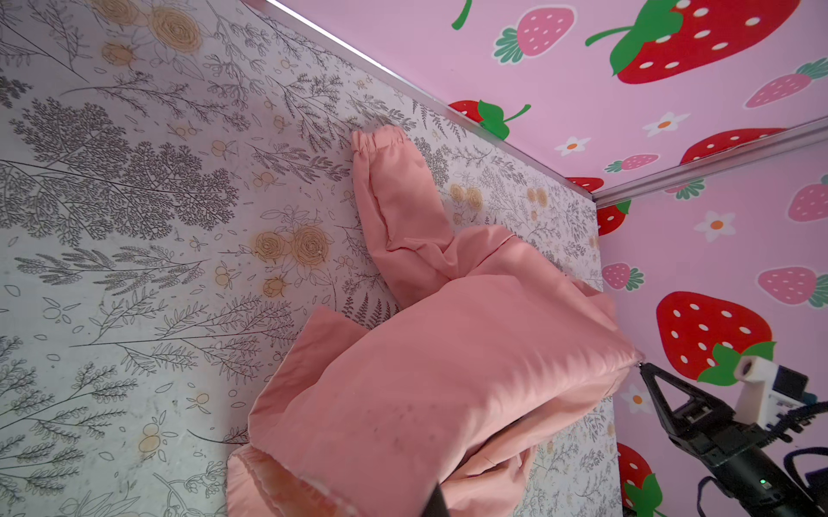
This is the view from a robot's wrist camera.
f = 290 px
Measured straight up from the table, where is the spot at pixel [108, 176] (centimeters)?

It's 0.0 centimeters up.

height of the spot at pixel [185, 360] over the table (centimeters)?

Its height is 0.0 centimeters.

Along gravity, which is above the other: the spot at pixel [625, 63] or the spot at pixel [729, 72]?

The spot at pixel [729, 72] is higher.

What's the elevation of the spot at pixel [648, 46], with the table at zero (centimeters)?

Its height is 20.9 centimeters.

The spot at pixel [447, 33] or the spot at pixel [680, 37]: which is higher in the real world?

The spot at pixel [680, 37] is higher.

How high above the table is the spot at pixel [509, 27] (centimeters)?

Its height is 12.1 centimeters.

